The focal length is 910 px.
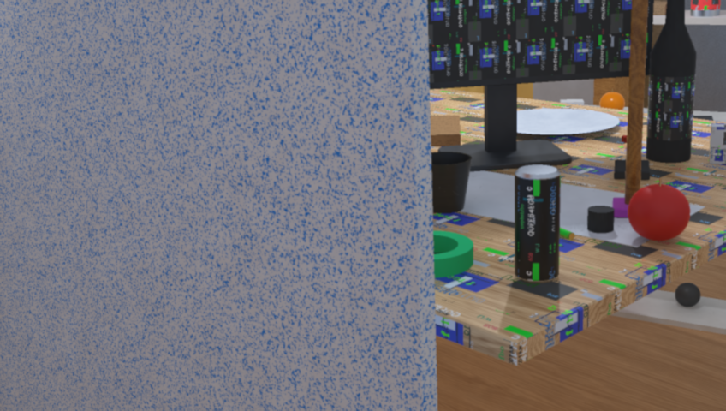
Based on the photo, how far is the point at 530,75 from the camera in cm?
164.1

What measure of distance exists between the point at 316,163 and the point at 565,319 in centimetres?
33.4

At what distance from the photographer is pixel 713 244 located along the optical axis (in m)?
1.206

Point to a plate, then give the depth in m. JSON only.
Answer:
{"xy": [562, 122], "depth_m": 1.948}

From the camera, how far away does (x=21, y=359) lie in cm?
160.5

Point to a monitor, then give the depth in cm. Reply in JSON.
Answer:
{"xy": [523, 55], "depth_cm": 162.9}

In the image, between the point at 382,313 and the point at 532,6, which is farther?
the point at 532,6

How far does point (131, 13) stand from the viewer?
3.466 ft

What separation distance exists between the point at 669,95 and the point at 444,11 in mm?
412

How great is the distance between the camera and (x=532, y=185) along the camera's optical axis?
1.049 meters

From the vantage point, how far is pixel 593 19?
1625mm

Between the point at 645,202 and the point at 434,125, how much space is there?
2.462ft

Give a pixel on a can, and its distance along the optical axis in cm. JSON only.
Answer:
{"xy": [537, 223], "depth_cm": 106.0}

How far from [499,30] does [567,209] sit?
0.408 m

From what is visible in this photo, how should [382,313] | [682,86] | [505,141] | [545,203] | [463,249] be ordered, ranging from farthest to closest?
[505,141]
[682,86]
[463,249]
[545,203]
[382,313]

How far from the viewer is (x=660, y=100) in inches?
61.95

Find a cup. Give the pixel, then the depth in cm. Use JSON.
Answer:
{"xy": [449, 181], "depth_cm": 134.4}

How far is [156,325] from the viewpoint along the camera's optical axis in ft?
3.909

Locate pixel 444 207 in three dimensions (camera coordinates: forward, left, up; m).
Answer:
(1.363, -0.122, -0.003)

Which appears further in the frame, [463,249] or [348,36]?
[463,249]

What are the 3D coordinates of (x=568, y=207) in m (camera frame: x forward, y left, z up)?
(1.368, -0.308, -0.003)
